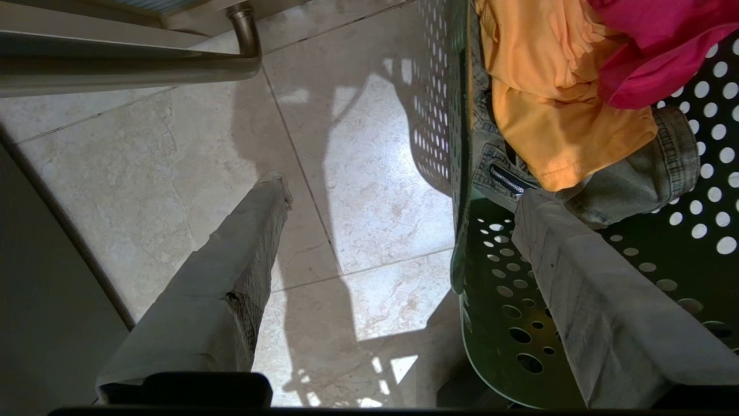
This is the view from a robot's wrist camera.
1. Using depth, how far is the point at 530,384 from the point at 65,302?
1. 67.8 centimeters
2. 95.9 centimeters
1
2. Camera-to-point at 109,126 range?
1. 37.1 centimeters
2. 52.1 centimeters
2
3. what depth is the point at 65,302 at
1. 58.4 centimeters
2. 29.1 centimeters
1
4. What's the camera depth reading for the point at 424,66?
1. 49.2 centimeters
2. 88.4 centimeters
1
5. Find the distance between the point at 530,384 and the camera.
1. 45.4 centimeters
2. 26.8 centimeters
2
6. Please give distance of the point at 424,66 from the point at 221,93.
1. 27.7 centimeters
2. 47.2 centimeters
1
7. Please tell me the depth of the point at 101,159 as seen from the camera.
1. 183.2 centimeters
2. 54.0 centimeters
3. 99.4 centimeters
2
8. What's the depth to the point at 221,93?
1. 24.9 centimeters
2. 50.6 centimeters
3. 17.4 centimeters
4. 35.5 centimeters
2
